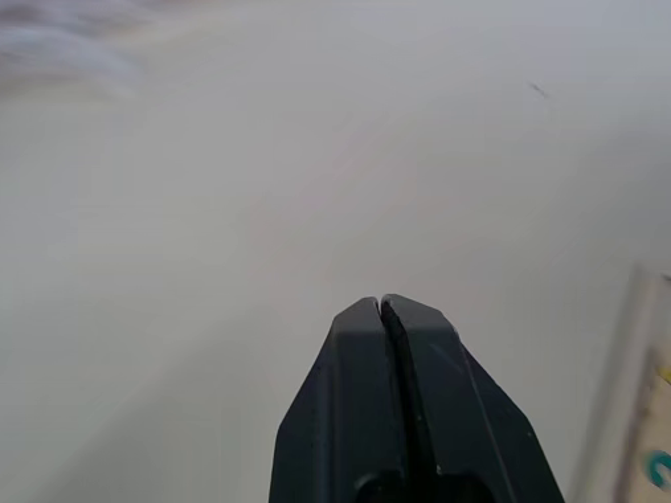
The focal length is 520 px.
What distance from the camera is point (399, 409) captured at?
0.07 m

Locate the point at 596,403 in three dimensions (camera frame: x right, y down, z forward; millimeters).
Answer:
(88, 51, 176)

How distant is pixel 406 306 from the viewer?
0.09 meters

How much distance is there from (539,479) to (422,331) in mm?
25

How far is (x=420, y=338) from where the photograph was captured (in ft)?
0.24

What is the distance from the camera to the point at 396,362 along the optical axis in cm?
7.4

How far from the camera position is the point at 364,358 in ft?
0.23

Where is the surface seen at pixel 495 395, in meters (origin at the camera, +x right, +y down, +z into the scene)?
(0.021, 0.019, 0.068)

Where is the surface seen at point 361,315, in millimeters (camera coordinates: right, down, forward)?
(4, 10, 85)

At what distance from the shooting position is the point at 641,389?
0.588ft

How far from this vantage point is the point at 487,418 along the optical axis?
0.06 m

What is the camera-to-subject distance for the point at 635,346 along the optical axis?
0.19m

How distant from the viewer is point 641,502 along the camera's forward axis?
15.1 centimetres
